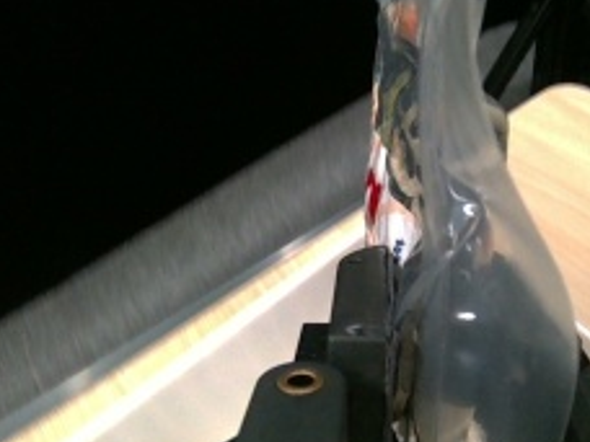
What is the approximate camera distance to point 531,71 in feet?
4.356

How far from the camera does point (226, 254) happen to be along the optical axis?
3.378 feet

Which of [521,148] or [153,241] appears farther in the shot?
[153,241]

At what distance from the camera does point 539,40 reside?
1237 mm

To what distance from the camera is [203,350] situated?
9.21 inches

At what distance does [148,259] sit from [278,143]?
31.3 cm

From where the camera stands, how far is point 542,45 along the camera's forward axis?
124.7 centimetres

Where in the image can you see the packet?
(464, 316)

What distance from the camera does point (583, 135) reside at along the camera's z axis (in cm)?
38.1

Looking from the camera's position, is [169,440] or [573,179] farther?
[573,179]

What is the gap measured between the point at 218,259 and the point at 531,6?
0.857 m

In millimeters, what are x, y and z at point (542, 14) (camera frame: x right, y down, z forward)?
(534, -448, 1175)

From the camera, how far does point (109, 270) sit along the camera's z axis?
1043mm

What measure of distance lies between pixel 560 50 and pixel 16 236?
1.144 m

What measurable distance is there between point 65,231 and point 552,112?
0.779 meters

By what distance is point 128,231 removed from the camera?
1.005 m

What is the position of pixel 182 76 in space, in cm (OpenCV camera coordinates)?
(-16.4, -21.5, 87.8)

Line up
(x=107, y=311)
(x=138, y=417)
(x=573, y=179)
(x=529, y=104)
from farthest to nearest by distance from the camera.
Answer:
(x=107, y=311)
(x=529, y=104)
(x=573, y=179)
(x=138, y=417)
